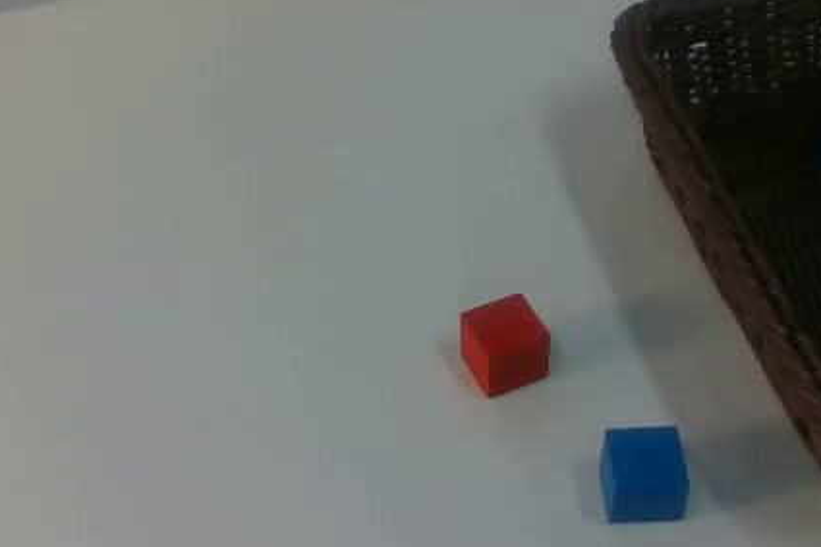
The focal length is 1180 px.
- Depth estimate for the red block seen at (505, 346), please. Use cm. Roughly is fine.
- That's 49 centimeters.
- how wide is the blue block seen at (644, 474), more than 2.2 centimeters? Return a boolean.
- true
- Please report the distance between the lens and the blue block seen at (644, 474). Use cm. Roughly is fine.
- 45 centimeters.
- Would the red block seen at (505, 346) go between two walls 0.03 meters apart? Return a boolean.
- false
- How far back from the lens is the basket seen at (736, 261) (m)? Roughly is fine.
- Looks like 0.47 meters.
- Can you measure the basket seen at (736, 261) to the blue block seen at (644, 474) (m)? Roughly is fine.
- Best guess: 0.09 meters.
